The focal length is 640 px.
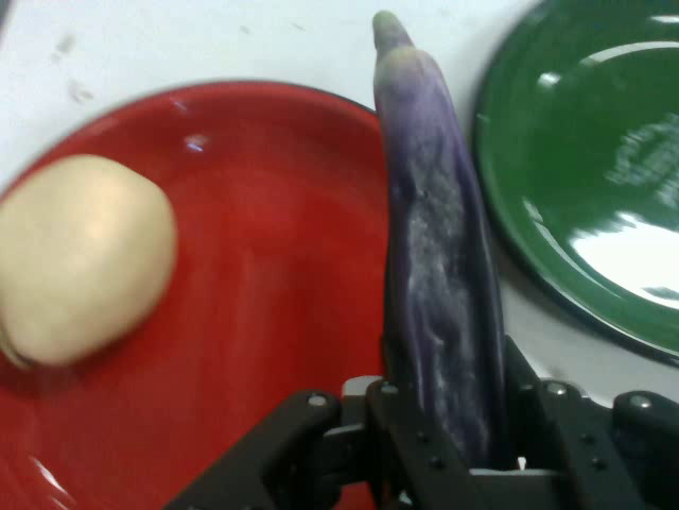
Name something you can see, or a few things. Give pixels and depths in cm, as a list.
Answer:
- eggplant [439,267]: 16.5 cm
- potato [81,255]: 25.6 cm

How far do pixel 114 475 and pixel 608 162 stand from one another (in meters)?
0.28

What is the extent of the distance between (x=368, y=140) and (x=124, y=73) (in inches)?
5.94

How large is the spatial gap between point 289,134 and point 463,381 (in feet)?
0.67

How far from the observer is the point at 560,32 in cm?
33.6

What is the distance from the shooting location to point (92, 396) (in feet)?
0.98

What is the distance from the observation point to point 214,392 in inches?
11.66

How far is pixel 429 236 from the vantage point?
16.8cm

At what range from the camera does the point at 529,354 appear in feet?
0.96

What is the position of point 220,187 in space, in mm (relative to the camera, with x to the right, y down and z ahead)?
(-62, -34, 331)

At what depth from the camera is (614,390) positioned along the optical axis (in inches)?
11.29

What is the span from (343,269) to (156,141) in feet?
0.38

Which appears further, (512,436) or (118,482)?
(118,482)

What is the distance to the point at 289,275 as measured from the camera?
314 mm

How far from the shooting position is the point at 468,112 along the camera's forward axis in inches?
13.43

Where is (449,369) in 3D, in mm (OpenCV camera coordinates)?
(26, 28, 155)

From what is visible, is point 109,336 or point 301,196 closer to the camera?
point 109,336

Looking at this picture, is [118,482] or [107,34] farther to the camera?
[107,34]
